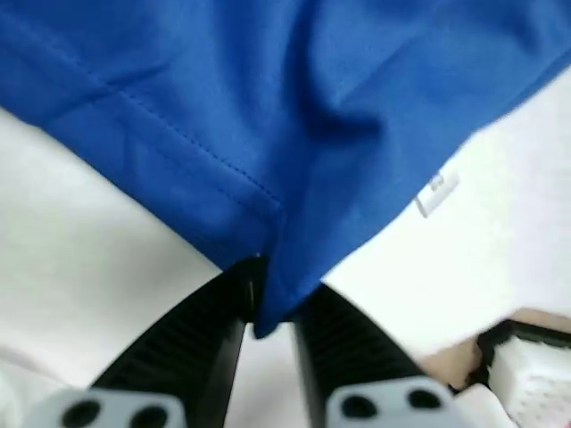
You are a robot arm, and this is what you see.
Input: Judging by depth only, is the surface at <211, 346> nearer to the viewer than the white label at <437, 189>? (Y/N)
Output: Y.
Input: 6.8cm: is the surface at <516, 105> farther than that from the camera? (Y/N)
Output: Y.
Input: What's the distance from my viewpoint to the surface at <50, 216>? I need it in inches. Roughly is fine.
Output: 5in.
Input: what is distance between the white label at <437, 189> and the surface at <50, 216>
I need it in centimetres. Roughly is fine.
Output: 12cm.
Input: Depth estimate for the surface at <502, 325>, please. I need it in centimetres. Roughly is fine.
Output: 17cm.
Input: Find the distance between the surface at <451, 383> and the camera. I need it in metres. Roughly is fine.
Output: 0.19m.
